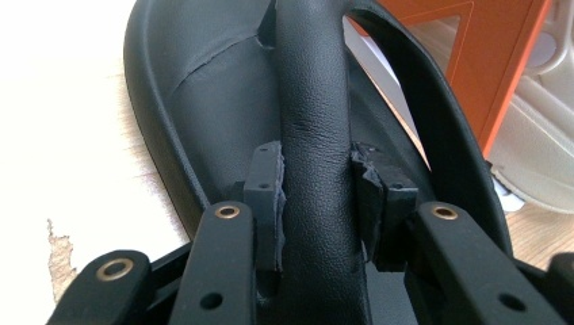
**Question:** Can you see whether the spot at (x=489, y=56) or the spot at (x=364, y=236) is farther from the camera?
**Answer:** The spot at (x=489, y=56).

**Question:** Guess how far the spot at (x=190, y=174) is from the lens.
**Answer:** 9.5 cm.

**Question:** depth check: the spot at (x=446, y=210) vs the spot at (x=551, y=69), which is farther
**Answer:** The spot at (x=551, y=69).

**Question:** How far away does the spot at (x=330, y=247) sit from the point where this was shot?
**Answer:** 8.7 cm.

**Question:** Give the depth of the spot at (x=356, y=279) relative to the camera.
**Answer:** 8.5 cm.

